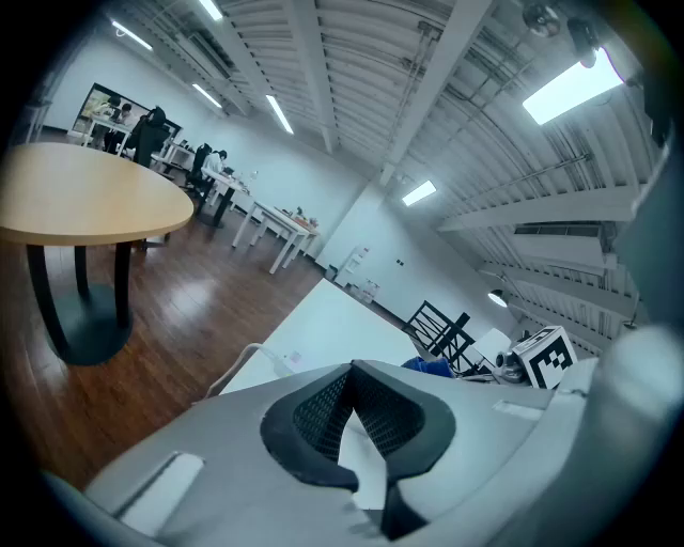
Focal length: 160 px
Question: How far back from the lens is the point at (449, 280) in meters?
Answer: about 4.10 m

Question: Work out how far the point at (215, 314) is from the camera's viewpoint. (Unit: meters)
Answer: about 1.02 m

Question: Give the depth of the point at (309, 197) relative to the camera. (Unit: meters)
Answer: about 3.73 m

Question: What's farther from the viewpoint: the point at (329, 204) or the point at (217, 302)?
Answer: the point at (329, 204)

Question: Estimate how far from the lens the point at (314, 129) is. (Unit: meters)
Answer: about 3.15 m

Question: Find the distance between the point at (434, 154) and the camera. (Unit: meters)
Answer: about 2.02 m

